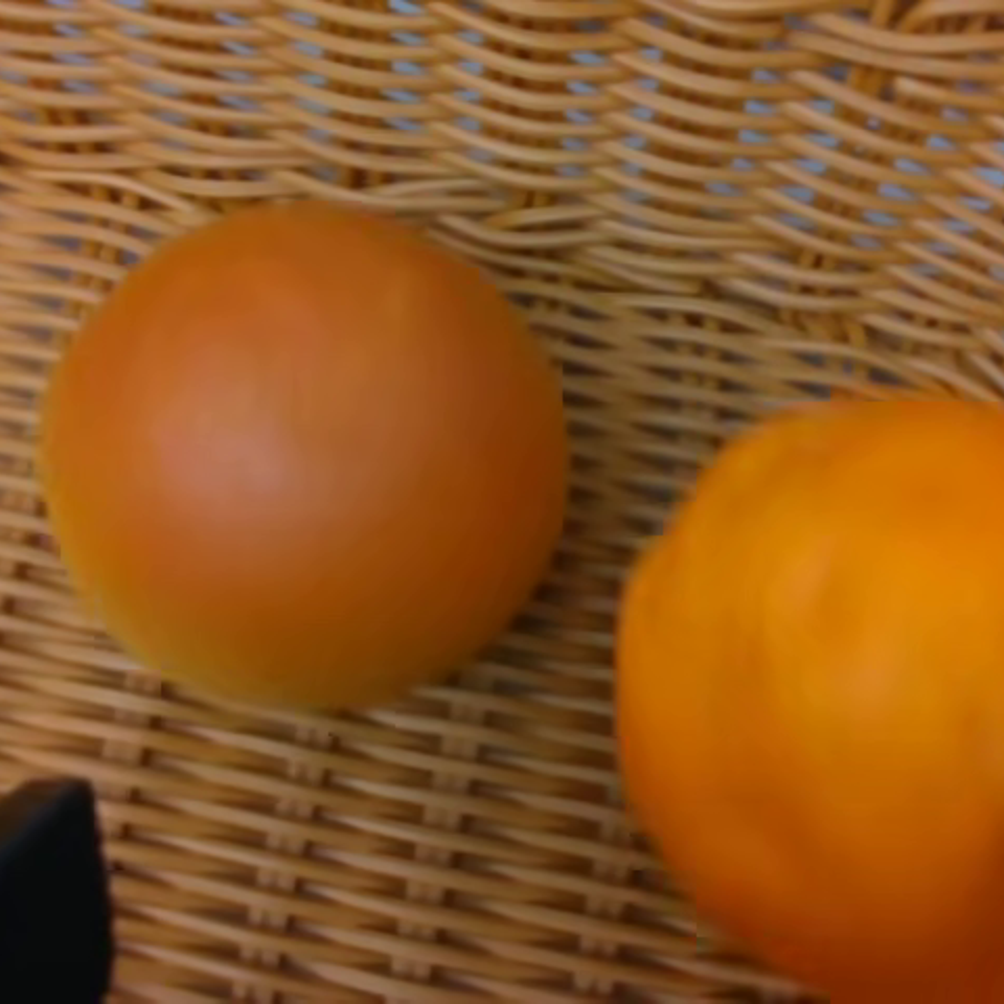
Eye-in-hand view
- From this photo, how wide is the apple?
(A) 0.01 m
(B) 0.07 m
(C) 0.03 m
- B
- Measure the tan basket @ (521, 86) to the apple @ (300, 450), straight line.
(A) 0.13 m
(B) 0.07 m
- B
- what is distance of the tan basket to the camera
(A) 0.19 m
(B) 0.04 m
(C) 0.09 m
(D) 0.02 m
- A
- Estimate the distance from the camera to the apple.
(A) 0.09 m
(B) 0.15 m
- B
